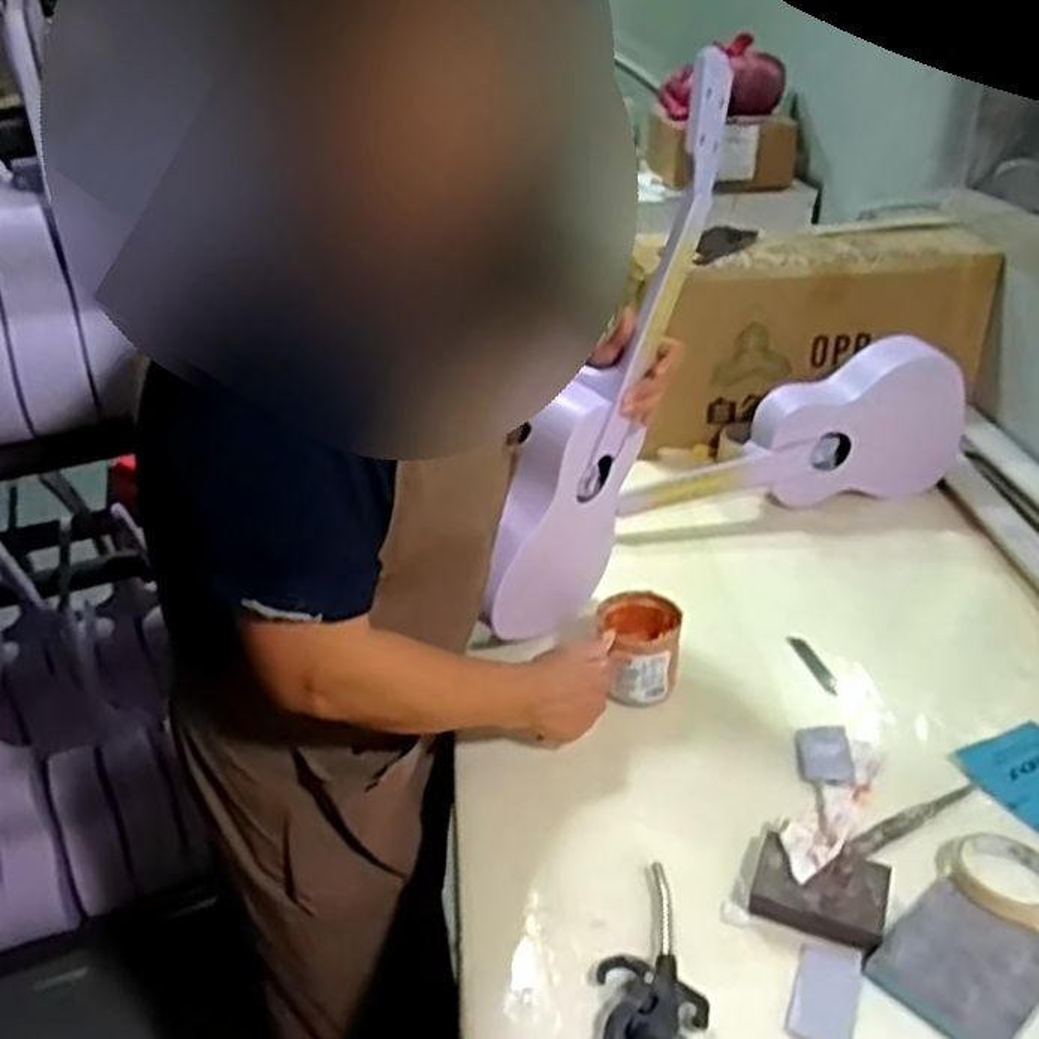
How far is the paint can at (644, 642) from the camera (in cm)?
97.1
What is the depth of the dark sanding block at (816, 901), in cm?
75.0
